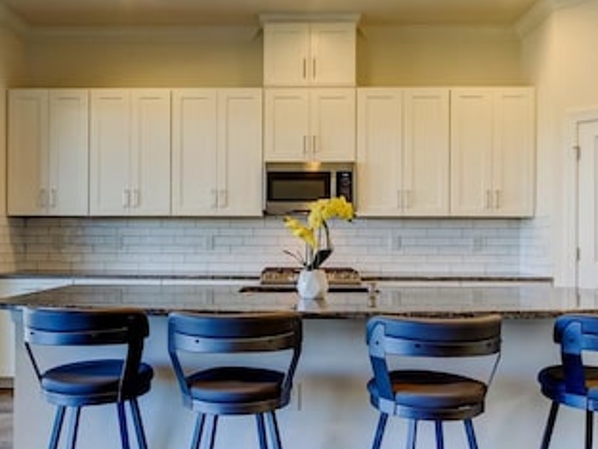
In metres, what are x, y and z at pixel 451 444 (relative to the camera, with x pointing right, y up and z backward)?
(0.70, -1.02, -2.74)

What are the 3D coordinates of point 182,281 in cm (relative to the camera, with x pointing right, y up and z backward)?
(-93, -46, -461)

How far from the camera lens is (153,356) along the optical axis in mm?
2730

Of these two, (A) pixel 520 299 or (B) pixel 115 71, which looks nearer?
(A) pixel 520 299

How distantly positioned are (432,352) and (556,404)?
717mm

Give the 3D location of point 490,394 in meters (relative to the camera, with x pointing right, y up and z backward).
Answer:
(0.88, -0.79, -2.75)

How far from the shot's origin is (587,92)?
441 centimetres

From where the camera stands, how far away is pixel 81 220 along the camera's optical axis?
5.16 m

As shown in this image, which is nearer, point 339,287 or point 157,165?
point 339,287

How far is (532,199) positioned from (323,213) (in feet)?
8.90

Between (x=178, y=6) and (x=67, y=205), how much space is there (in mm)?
1896

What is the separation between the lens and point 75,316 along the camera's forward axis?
2.20 meters

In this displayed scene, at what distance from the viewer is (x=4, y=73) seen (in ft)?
15.9

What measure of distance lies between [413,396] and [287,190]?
9.66 ft

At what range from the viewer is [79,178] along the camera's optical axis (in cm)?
490

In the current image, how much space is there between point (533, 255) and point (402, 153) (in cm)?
138

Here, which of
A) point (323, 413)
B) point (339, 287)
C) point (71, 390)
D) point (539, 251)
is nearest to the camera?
point (71, 390)

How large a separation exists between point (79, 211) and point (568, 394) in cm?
398

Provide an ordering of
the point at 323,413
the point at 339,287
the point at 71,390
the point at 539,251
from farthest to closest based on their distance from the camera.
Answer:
1. the point at 539,251
2. the point at 339,287
3. the point at 323,413
4. the point at 71,390

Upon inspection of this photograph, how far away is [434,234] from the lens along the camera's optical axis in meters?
5.20

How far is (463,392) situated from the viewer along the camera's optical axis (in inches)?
85.4

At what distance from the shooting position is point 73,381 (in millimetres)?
2268
